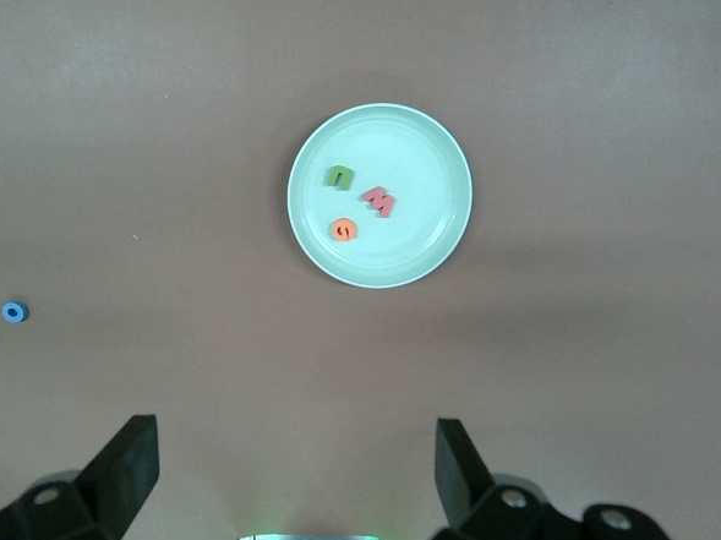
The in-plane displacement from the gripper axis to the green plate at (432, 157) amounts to 12.3 centimetres to the right and 12.6 centimetres up.
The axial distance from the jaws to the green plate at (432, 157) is 36.4 centimetres.
